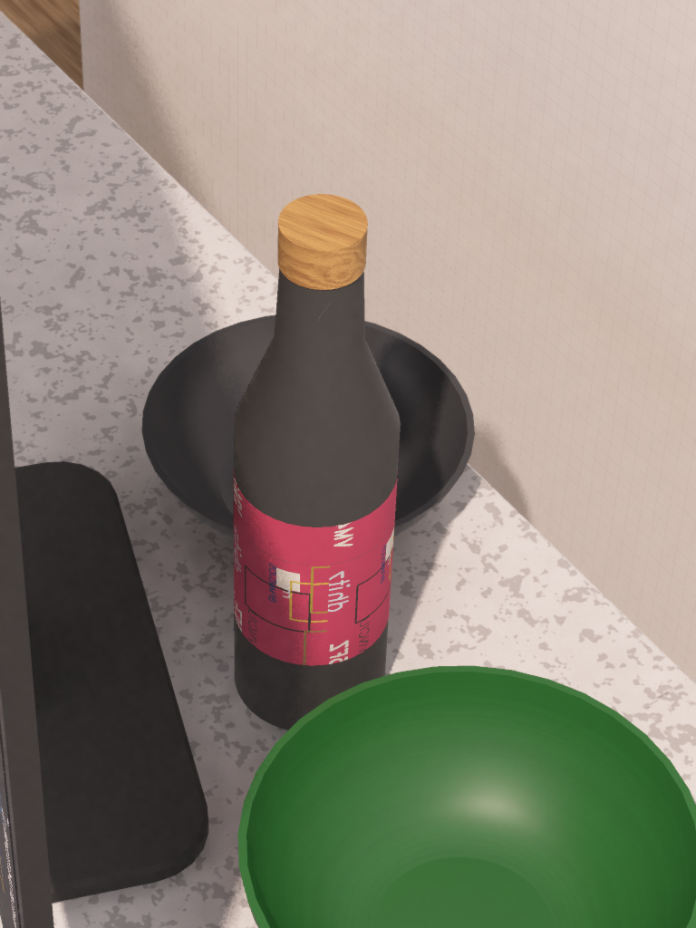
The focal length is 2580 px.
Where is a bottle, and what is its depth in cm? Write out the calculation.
Location: (314, 479)
Edge pixels: (234, 462), (397, 462)
Apparent span = 397 − 234 = 163 px
Real span ≈ 5.9 cm
Depth = focal length × real span / apparent span = 2580 × 5.9 / 163 = 93.4 cm
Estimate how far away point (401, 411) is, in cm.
111.2
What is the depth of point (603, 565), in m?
1.282
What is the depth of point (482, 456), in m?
1.341
